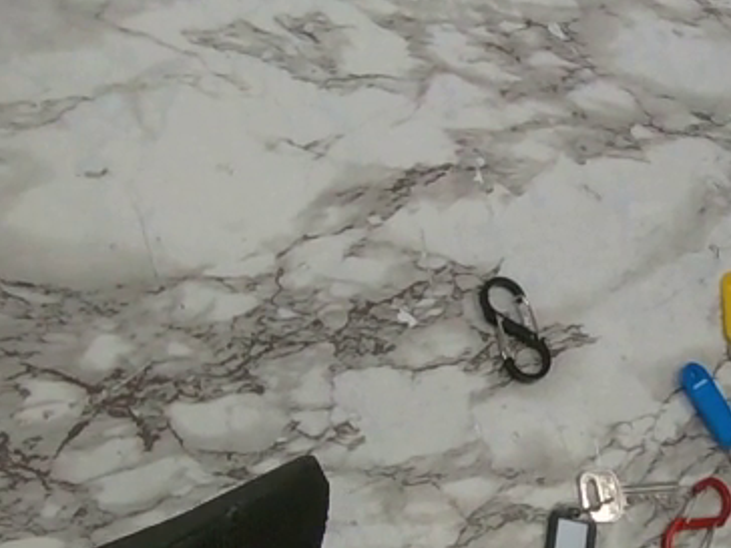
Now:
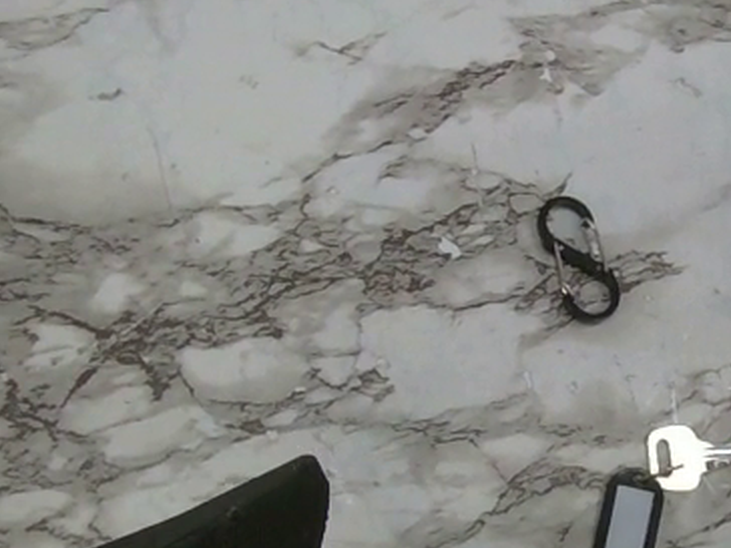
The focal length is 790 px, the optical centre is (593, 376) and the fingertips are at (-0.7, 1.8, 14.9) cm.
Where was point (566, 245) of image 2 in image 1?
[505, 317]
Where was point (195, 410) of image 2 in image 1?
[185, 459]
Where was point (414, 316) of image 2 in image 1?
[380, 375]
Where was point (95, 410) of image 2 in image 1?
[87, 460]
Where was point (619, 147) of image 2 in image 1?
[540, 238]
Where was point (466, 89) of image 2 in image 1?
[414, 185]
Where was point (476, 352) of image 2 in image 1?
[434, 407]
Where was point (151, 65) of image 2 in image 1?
[135, 149]
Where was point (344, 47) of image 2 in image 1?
[308, 144]
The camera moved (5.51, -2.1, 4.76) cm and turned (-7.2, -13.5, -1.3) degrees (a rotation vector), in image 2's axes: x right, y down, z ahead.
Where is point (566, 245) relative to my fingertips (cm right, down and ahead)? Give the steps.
In image 1: (505, 317)
Lens distortion: small
With the camera's turn undone = (505, 317) rotated by (7.2, 13.5, 1.3) degrees = (695, 215)
Shift in x = 695 − 566 = 129 px
Pixels from centre = 695 − 593 = 102 px
Depth = (focal length × move right − pixels from centre × move ahead) / shift = (790 × 5.51 − 102 × 4.76) / 129 = (4352.9 − 485.52) / 129 = 3867.38 / 129 = 30.0 cm
Right of the camera = (x − centre x) × depth / focal length = (566 − 593) × 30.0 / 790 = -1.0 cm
Down from the camera = (y − centre y) × depth / focal length = (245 − 376) × 30.0 / 790 = -5.0 cm
From the fingertips = (right, down, depth) − fingertips = (-1.0, -5.0, 30.0) − (-0.7, 1.8, 14.9) = (-0.3, -6.8, 15.1) cm
Would closing now pinch that exact spot? no
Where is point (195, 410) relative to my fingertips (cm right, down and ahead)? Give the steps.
In image 1: (185, 459)
Lens distortion: small
With the camera's turn undone = (185, 459) rotated by (7.2, 13.5, 1.3) degrees = (400, 350)
Shift in x = 400 − 195 = 205 px
Pixels from centre = 400 − 593 = -193 px
Depth = (focal length × move right − pixels from centre × move ahead) / shift = (790 × 5.51 − (-193) × 4.76) / 205 = (4352.9 − (-918.68)) / 205 = 5271.58 / 205 = 25.7 cm
Right of the camera ≈ -13.1 cm
Down from the camera ≈ 1.1 cm
From the fingertips = (right, down, depth) − fingertips = (-13.1, 1.1, 25.7) − (-0.7, 1.8, 14.9) = (-12.4, -0.7, 10.8) cm
Would closing now pinch that exact spot? no
